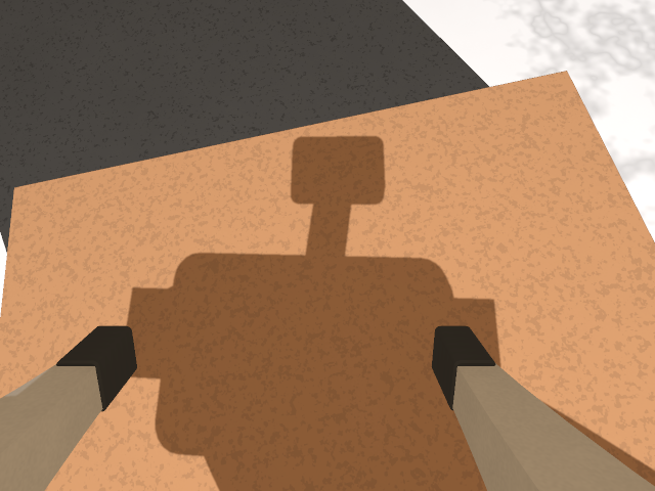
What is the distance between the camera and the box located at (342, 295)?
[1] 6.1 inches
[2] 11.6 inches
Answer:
1
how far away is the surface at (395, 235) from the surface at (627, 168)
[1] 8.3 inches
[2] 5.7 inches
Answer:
2
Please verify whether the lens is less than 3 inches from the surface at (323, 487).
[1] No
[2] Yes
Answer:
1
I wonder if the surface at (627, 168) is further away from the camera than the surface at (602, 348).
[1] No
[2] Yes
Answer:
2
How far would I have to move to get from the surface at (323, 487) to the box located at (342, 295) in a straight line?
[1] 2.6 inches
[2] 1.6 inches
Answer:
1
